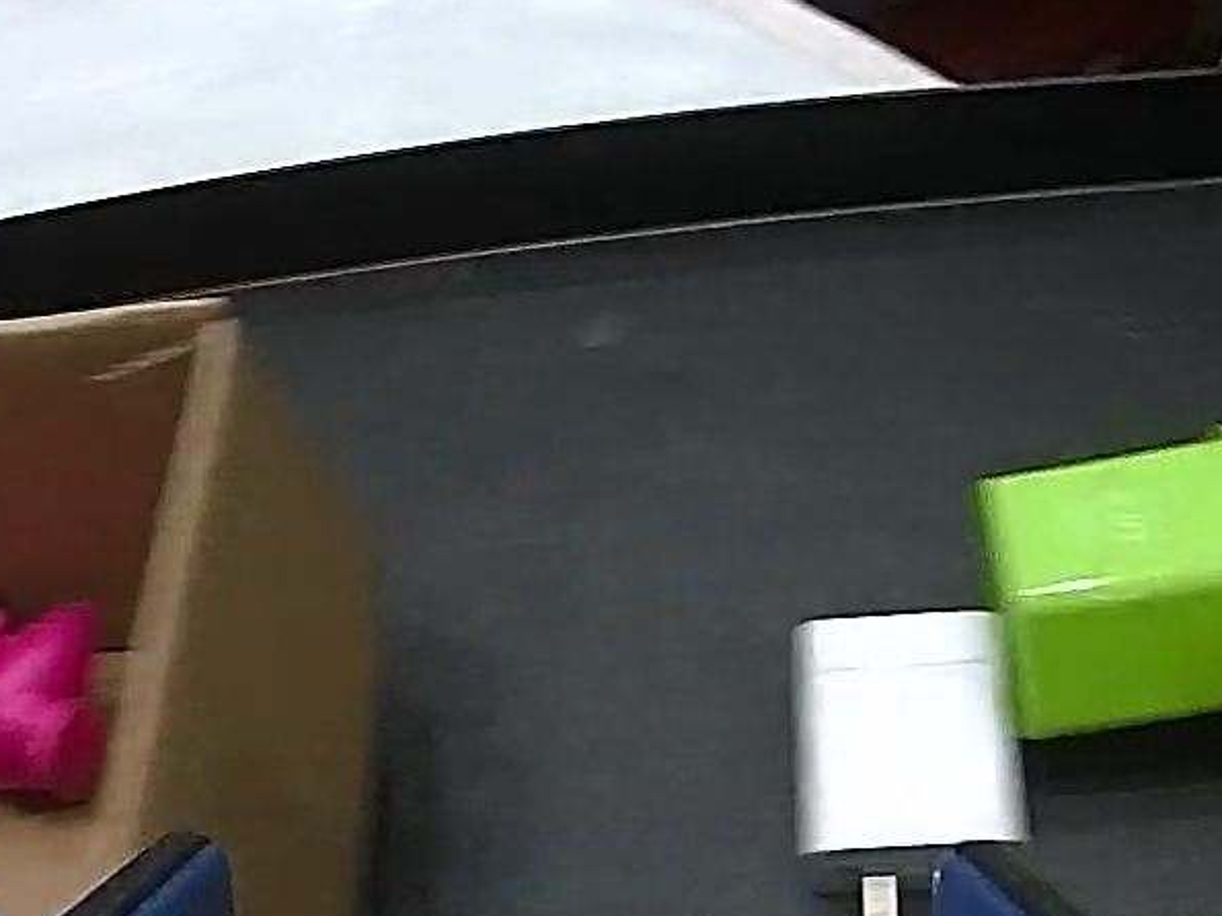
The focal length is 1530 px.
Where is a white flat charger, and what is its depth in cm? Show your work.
Pixel: (906, 754)
Edges: (902, 615), (915, 894)
Apparent span = √((915 − 902)² + (894 − 615)²) = 279 px
Physical span ≈ 5.1 cm
Distance = focal length × physical span / apparent span = 1530 × 5.1 / 279 = 28.0 cm
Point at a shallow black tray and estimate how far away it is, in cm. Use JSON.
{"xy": [947, 251], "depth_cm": 35.4}
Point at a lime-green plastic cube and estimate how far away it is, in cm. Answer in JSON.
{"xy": [1142, 580], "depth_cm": 24.2}
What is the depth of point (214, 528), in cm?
22.1
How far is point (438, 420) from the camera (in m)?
0.350
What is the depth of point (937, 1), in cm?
64.2
